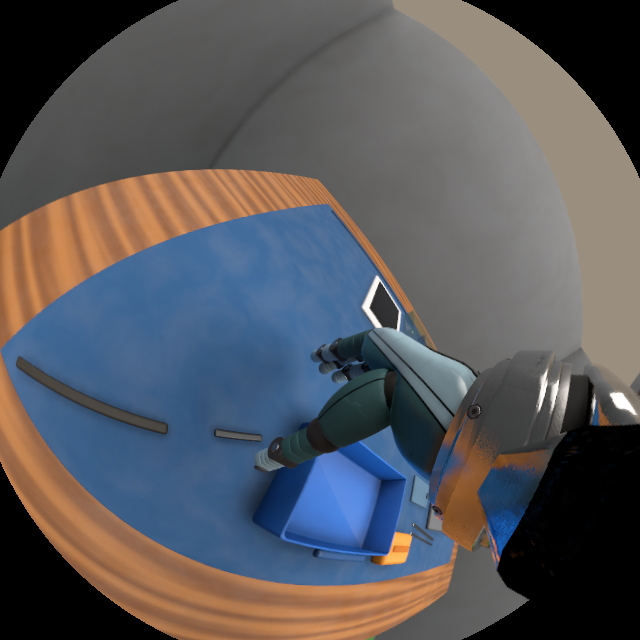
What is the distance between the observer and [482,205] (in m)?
0.729

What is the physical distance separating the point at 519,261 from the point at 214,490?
1.441 metres

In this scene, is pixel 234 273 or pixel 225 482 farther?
pixel 234 273

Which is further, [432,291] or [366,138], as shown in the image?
[432,291]

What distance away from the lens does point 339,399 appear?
0.265ft

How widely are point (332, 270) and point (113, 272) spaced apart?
35.9 cm

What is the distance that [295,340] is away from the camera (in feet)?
0.832

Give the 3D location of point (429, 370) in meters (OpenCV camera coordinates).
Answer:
(0.037, 0.017, 0.064)

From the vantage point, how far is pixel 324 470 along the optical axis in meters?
0.191

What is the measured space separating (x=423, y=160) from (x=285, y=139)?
75.3 centimetres

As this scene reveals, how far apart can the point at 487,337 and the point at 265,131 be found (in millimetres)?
1886

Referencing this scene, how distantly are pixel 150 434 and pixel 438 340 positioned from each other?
143.4 centimetres

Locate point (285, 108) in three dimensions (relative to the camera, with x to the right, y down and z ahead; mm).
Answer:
(-196, -1201, 754)

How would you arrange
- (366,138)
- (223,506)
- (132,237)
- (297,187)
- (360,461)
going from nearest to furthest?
(223,506) < (132,237) < (360,461) < (297,187) < (366,138)

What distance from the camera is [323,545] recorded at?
11.1 centimetres

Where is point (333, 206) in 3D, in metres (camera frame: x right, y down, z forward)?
(0.046, -0.384, 0.643)

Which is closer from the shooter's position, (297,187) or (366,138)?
(297,187)

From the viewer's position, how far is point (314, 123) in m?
0.781

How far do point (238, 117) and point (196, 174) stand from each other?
1188 mm

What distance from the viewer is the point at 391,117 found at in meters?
0.652

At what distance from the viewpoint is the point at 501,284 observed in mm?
882

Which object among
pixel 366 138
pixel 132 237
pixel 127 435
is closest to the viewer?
pixel 127 435

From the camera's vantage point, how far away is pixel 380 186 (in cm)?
88.7
